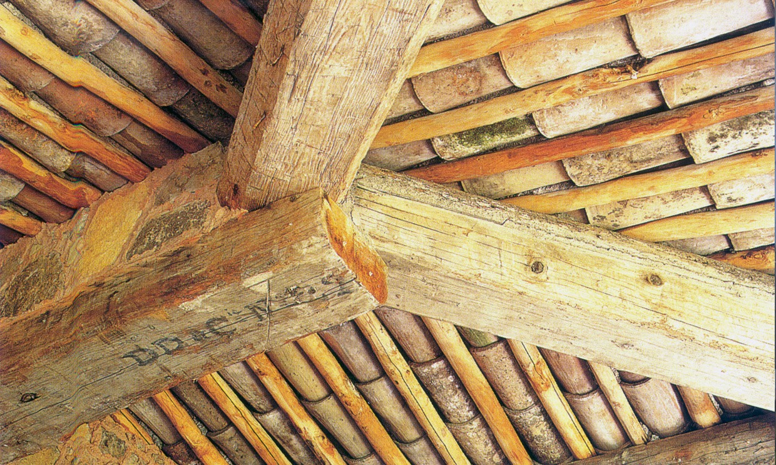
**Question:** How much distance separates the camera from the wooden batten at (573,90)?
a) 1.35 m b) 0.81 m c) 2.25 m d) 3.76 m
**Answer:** c

